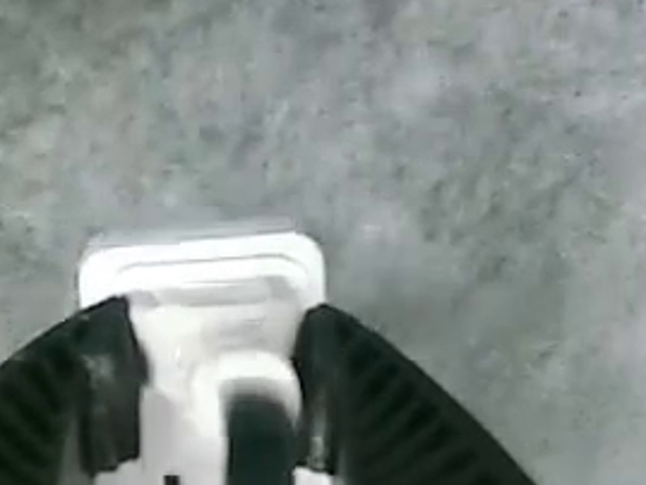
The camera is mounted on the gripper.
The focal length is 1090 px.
Q: Say whether the surface at (452, 469) sits closer to the lens than the surface at (315, 154) does. Write 1 for yes and 0 for no.
A: 1
Q: Guess how far the surface at (277, 361) is from the lens.
A: 12.5cm.
Q: From this vantage point, how far off is the surface at (135, 212)?
A: 14.8cm.
Q: Please estimate how far the surface at (534, 318) lies from the surface at (380, 42).
A: 5.1cm.
Q: Depth estimate for the surface at (534, 318), please.
A: 17.0cm.
